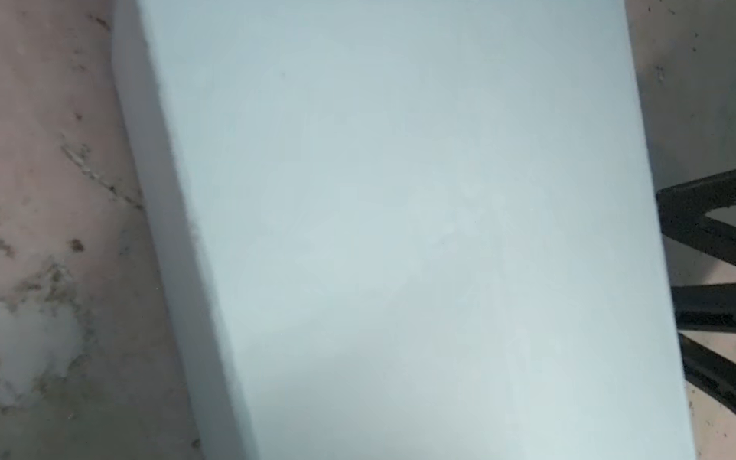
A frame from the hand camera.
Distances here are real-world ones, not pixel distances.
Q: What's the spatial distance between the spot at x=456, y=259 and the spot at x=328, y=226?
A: about 0.026 m
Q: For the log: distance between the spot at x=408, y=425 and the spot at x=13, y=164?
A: about 0.082 m
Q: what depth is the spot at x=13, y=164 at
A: about 0.096 m
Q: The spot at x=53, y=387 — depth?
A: about 0.094 m
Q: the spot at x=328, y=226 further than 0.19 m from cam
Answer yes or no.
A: no
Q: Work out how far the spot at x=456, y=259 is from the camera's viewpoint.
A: about 0.094 m
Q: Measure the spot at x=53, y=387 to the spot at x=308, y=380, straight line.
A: about 0.051 m
